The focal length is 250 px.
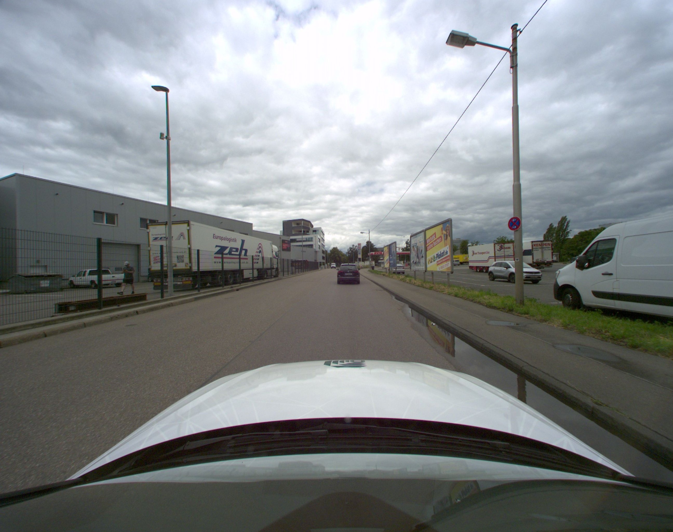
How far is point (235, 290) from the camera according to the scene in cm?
1531

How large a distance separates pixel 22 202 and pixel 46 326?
2665 cm

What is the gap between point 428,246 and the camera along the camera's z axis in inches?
625

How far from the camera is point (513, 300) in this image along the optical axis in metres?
7.86

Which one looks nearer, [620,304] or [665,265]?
[665,265]

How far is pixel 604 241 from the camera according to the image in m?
6.72

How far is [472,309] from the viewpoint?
7.47 m

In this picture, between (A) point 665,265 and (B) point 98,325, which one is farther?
(B) point 98,325

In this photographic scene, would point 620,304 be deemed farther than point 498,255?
No

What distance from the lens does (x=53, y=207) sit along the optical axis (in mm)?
23448

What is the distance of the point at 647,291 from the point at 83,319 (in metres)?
13.5

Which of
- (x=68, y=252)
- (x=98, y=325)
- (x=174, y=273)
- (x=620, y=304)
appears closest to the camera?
(x=620, y=304)

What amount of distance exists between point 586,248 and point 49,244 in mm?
37358

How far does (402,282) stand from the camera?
18174mm

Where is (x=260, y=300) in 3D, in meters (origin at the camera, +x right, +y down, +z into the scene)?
(-3.55, 1.56, 11.01)

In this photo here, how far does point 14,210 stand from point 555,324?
36.9 m

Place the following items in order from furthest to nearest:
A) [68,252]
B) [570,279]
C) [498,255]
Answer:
[498,255]
[68,252]
[570,279]

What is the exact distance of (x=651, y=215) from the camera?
18.3ft

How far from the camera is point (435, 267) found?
48.9 ft

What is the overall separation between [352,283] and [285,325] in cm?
1359

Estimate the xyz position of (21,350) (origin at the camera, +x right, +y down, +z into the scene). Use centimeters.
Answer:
(-590, 156, 465)

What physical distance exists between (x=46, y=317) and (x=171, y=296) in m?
4.26

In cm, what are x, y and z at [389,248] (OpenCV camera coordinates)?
(566, -181, 2941)
